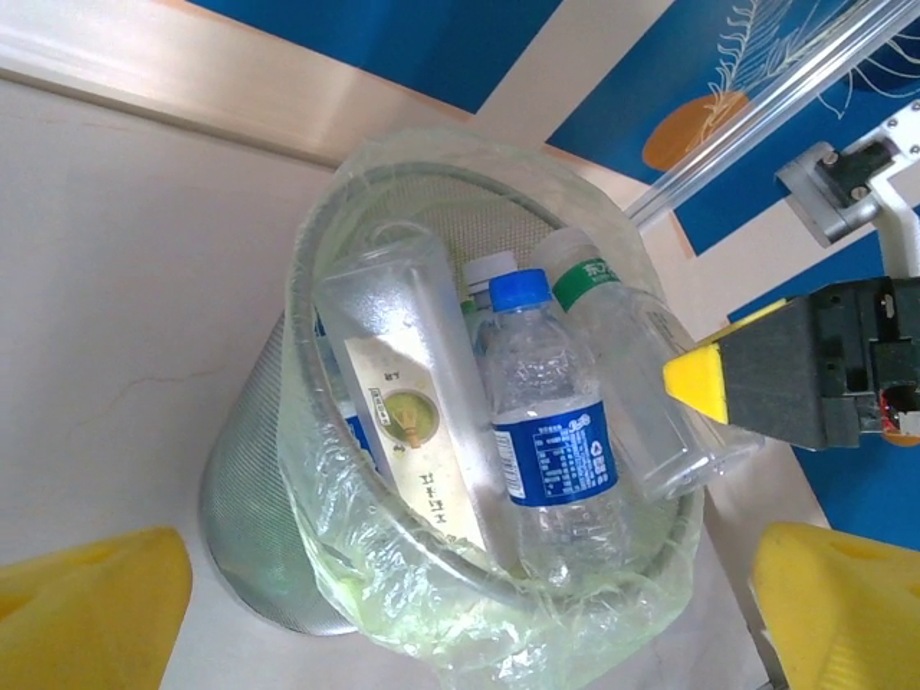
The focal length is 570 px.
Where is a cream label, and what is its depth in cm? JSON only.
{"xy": [408, 417], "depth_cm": 25.9}
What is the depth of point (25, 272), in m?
0.45
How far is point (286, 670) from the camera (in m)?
0.42
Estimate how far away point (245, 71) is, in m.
0.59
